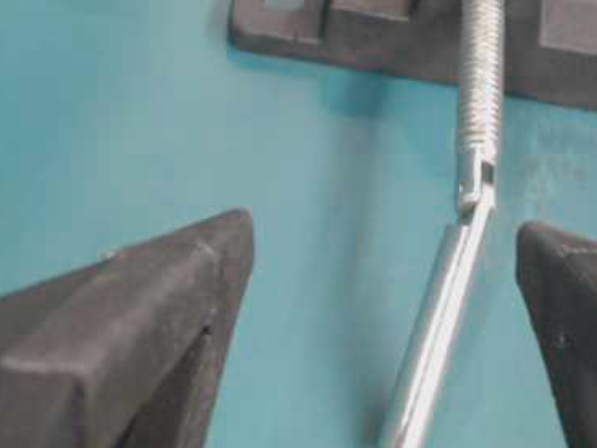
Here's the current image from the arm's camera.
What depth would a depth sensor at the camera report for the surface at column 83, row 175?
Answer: 30.4cm
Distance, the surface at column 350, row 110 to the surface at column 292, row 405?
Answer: 10.6cm
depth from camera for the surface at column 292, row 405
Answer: 27.0cm
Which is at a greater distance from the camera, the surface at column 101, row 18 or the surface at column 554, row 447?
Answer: the surface at column 101, row 18
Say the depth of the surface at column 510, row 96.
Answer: 34.7cm
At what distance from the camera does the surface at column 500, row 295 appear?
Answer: 29.7cm
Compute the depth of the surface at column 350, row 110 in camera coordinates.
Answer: 33.3cm
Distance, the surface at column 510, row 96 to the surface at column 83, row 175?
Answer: 14.5cm
